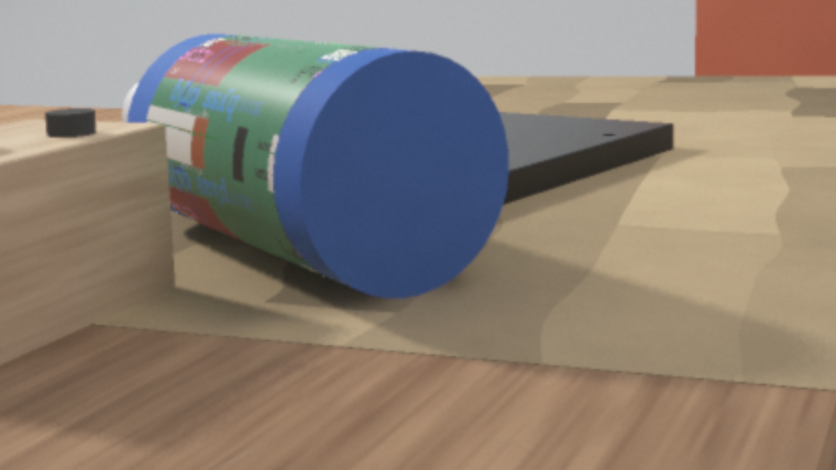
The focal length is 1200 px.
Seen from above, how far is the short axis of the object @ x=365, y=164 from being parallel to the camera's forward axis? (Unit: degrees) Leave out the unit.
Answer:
56
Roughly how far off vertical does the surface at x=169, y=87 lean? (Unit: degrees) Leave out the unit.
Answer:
35
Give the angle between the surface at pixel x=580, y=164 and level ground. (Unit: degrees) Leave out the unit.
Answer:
90
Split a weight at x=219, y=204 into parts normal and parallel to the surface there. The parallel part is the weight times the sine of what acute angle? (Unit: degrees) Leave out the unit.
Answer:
67
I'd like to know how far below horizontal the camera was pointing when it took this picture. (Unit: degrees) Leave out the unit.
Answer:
13
